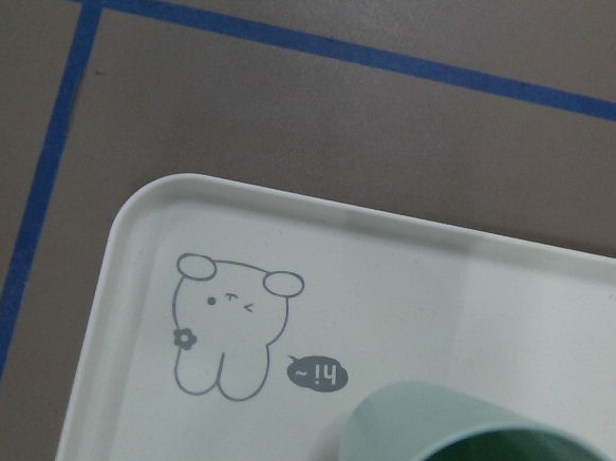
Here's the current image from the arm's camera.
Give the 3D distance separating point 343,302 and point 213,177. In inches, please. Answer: roughly 3.4in
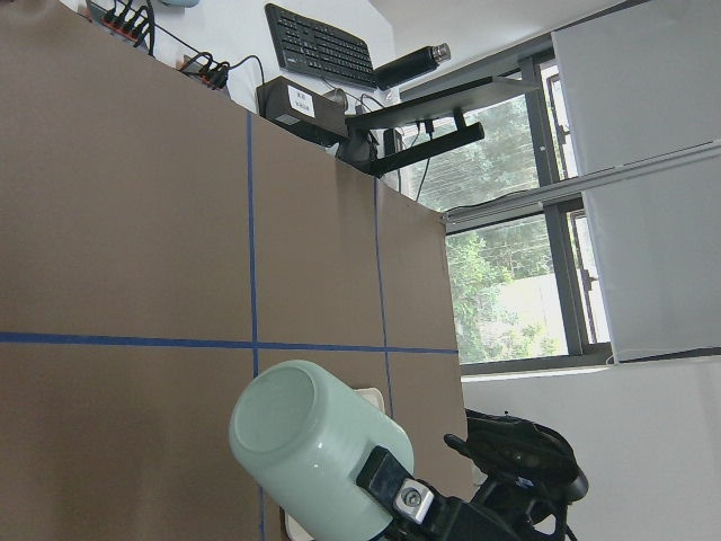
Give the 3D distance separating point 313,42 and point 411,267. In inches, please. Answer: roughly 24.1in
